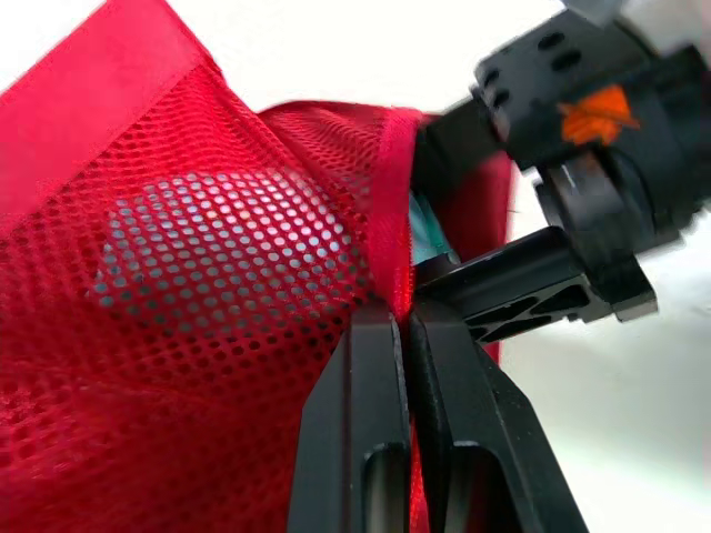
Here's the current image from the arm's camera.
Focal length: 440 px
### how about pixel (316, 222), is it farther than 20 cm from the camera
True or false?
false

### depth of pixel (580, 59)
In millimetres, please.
83 mm

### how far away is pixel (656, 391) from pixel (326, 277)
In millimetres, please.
127 mm

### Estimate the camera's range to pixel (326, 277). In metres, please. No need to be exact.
0.11 m

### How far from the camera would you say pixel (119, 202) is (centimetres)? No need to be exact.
12 cm

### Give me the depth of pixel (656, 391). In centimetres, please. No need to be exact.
15 cm

